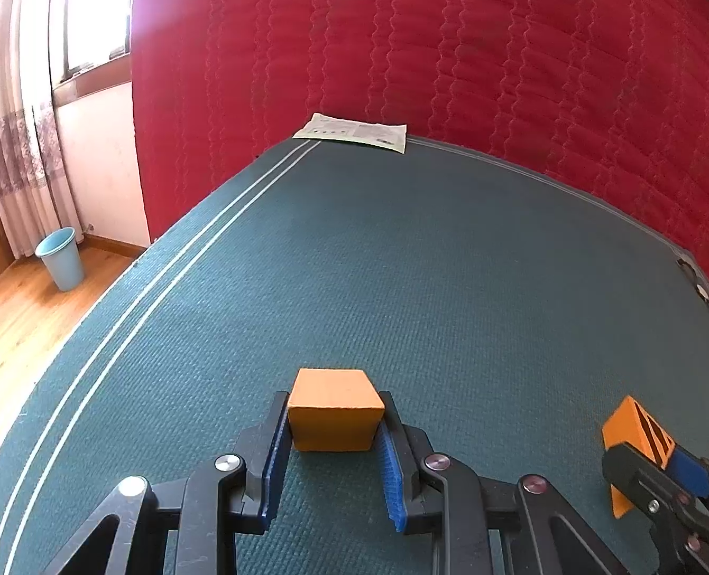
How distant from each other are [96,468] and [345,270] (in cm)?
17.9

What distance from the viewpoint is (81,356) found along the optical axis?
13.3 cm

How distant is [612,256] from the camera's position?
28.5cm

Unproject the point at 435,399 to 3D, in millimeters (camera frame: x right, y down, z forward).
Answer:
(39, 52, 144)

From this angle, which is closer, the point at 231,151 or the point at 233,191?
the point at 233,191

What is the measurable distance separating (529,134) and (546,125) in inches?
1.40

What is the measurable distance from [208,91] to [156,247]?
1.479 feet

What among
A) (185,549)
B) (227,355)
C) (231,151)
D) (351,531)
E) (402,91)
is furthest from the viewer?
(231,151)

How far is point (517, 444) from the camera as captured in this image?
0.419ft

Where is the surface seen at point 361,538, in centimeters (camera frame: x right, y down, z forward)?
(0.4, 9.2, 9.4)

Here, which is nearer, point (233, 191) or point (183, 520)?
point (183, 520)

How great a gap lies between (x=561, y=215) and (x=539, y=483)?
0.360 meters

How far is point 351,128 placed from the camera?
1.391 feet

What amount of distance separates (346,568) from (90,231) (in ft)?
6.199

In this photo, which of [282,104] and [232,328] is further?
[282,104]

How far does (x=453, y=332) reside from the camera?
6.96 inches

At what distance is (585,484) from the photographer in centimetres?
11.0

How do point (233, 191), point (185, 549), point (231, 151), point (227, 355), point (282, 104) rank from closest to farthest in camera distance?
point (185, 549), point (227, 355), point (233, 191), point (282, 104), point (231, 151)

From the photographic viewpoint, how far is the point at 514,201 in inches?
12.94

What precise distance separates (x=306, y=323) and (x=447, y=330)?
7.8 cm

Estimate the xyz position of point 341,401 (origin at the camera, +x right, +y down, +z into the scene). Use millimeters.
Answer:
(-4, 36, 100)

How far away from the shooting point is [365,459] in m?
0.119

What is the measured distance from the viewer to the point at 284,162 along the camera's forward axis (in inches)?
12.98
